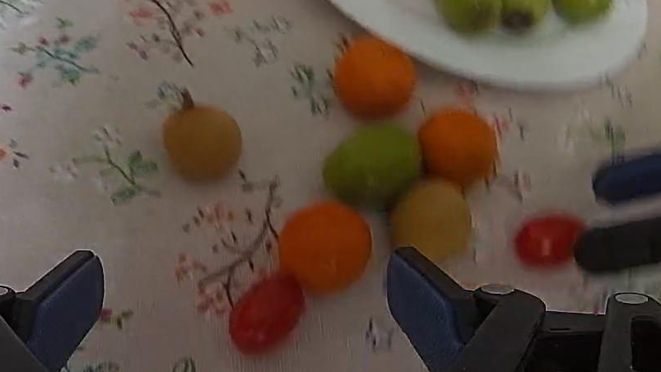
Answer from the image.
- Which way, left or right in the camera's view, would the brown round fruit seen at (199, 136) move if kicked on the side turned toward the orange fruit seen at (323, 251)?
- Left.
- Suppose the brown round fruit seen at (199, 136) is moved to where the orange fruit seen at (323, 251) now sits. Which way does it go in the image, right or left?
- Right.
